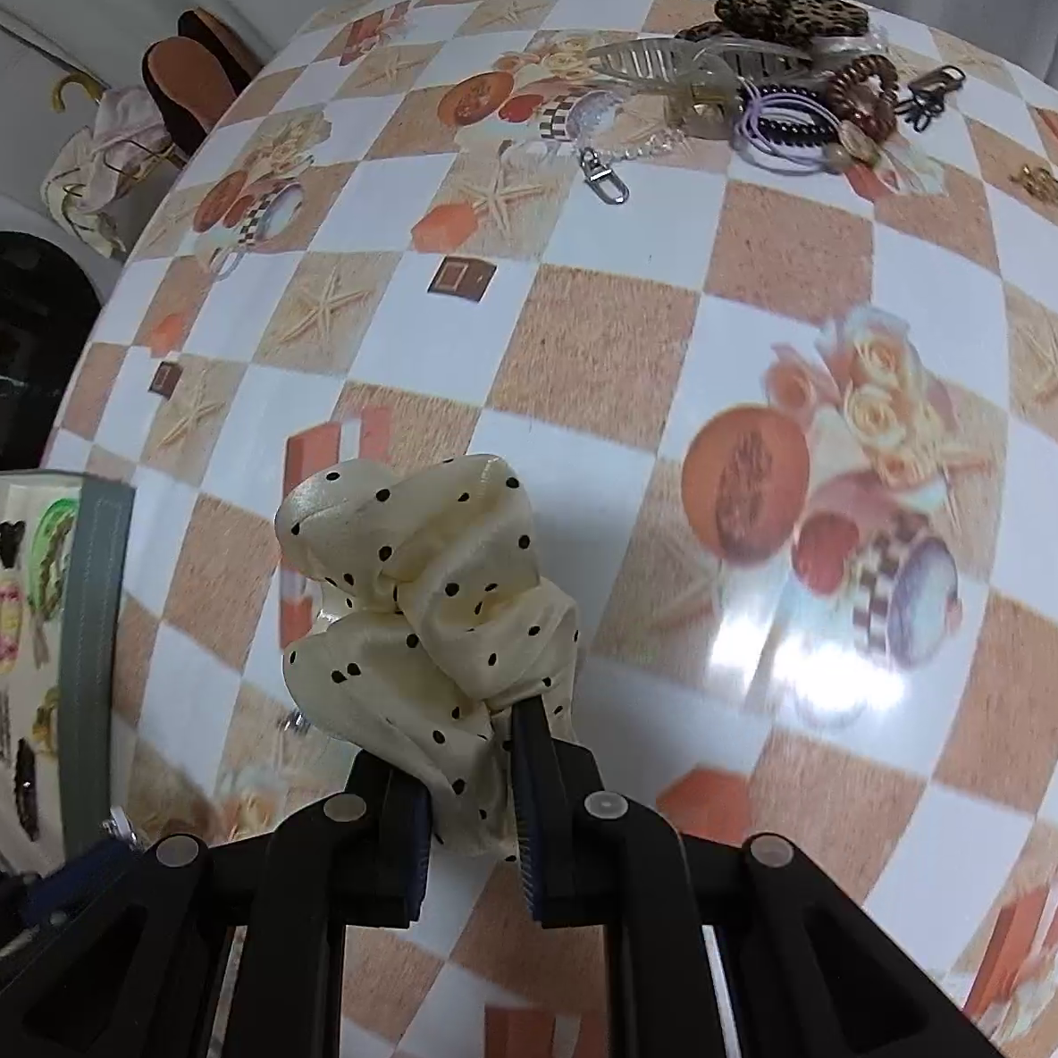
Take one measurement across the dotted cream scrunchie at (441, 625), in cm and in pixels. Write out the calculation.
True size ≈ 7.4 cm
Edges: (420, 471), (442, 841)
Size in pixels = sqrt((442 - 420)^2 + (841 - 471)^2) = 371 px
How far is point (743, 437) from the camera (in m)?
0.160
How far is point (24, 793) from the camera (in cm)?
28.0
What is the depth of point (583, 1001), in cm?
15.3
